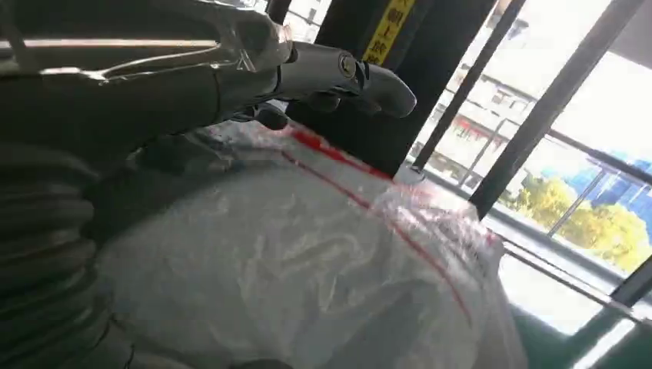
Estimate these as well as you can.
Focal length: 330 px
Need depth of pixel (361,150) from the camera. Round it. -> 34 centimetres.
